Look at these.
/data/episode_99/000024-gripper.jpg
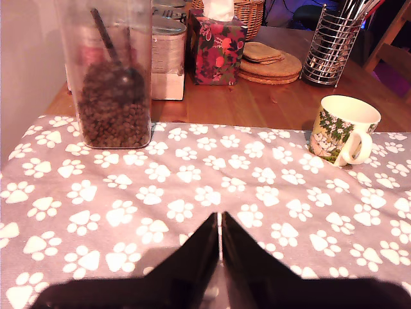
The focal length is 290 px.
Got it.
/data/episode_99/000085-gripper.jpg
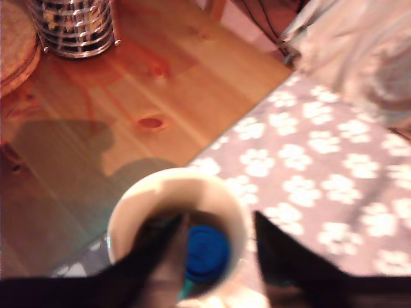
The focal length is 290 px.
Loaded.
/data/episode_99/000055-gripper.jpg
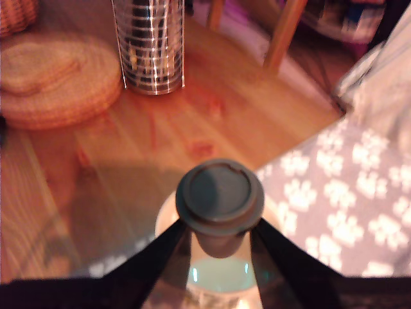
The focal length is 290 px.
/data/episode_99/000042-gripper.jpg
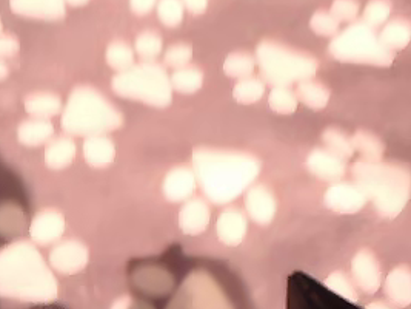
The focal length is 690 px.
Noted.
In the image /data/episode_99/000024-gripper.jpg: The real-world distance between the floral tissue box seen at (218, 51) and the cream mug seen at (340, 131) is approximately two hundred ninety-three millimetres.
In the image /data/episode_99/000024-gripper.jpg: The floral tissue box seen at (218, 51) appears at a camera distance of five hundred seventy-five millimetres.
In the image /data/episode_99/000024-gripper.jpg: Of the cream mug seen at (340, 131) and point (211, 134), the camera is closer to the cream mug seen at (340, 131).
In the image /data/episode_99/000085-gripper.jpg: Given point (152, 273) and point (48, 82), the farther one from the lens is point (48, 82).
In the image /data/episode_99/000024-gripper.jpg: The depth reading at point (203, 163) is four hundred four millimetres.
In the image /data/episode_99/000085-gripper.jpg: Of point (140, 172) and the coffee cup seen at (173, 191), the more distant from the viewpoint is point (140, 172).
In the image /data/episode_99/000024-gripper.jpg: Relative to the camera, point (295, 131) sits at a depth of five hundred seven millimetres.
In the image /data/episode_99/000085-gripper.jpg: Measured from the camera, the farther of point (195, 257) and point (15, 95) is point (15, 95).
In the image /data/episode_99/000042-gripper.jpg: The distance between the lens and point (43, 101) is two hundred fifteen millimetres.
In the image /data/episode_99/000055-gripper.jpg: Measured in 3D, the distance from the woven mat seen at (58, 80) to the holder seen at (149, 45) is one hundred twenty-one millimetres.
